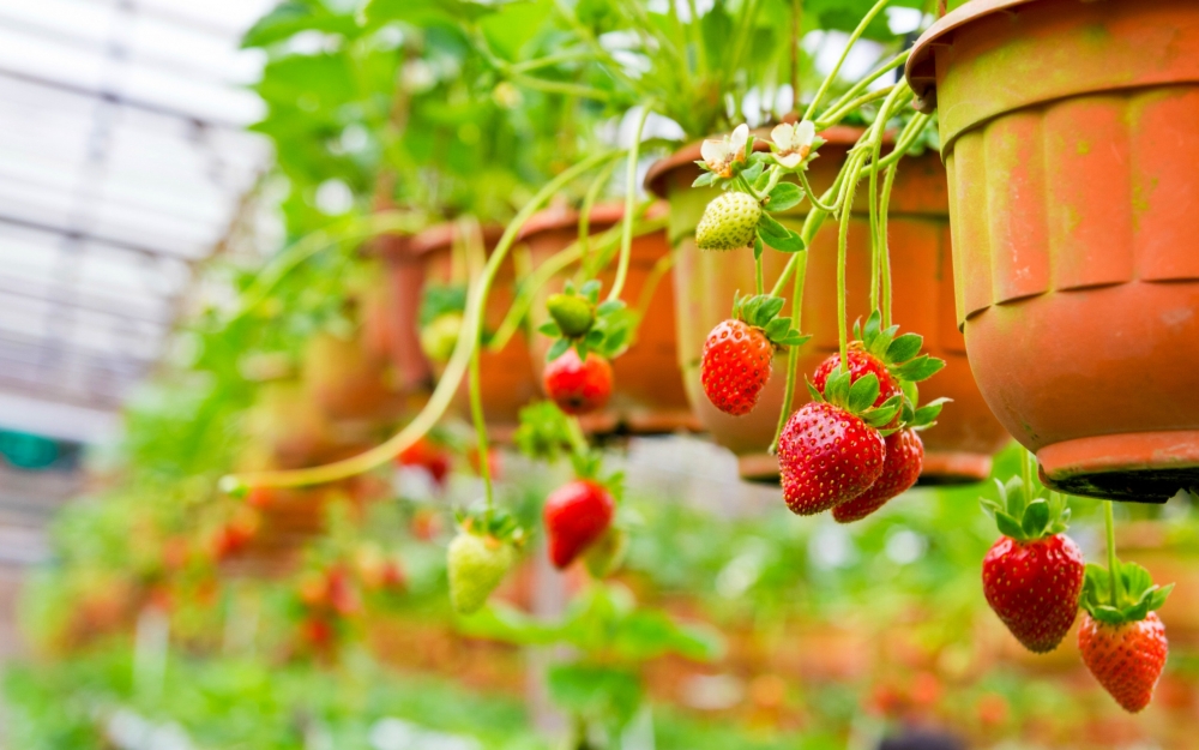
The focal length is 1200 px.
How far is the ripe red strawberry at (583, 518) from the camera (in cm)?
76.2
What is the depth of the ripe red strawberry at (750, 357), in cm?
48.7
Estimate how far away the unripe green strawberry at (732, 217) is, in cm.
45.0
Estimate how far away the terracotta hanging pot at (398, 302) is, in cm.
136.0
